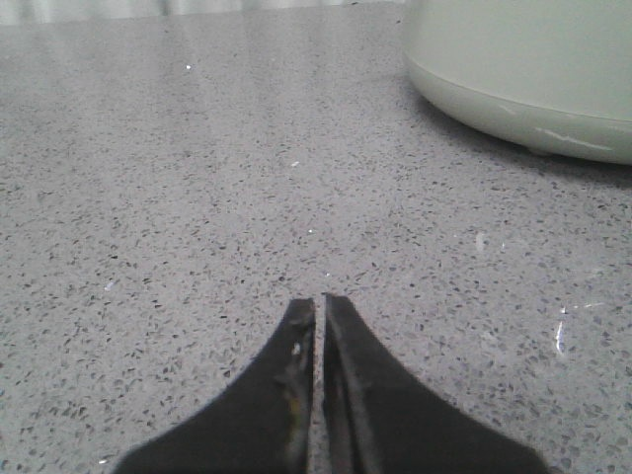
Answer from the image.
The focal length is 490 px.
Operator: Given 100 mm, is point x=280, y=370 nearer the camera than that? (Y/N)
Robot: Y
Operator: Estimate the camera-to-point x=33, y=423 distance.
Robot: 148 mm
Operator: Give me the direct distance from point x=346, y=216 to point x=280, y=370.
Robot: 156 mm
